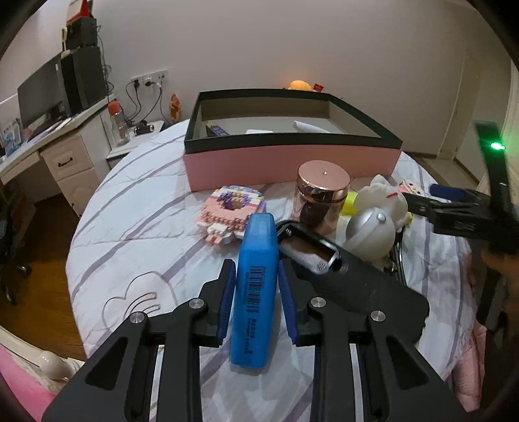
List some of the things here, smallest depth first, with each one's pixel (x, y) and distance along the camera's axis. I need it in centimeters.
white plush toy: [380, 194], 13.4 cm
rose gold jar: [321, 190], 14.2 cm
colorful building block toy: [224, 217], 15.3 cm
pink cardboard box: [251, 137], 17.9 cm
clear water bottle: [120, 130], 85.2 cm

